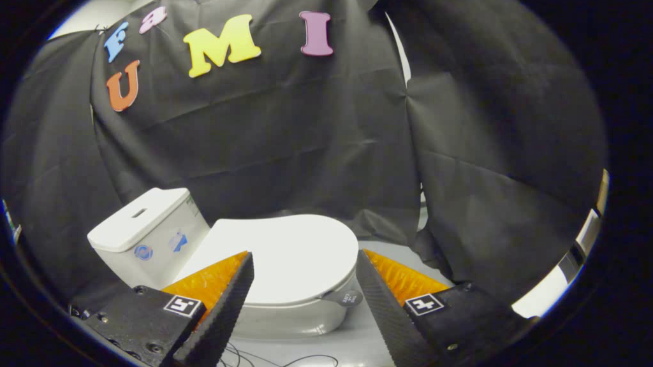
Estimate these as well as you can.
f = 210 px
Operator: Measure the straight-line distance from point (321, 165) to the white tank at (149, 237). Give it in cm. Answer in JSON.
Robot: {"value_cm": 92.2}
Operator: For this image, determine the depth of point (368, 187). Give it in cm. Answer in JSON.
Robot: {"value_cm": 117.0}
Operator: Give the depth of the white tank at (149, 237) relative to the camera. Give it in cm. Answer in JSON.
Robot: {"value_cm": 34.0}
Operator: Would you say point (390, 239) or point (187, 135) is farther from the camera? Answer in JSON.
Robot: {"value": "point (390, 239)"}
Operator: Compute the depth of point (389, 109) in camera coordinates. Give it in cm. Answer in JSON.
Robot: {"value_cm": 88.9}
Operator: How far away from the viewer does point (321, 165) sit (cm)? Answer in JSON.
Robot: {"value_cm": 112.7}
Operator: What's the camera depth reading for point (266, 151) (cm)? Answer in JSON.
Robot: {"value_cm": 104.7}
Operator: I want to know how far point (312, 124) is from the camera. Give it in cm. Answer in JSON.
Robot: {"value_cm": 101.0}
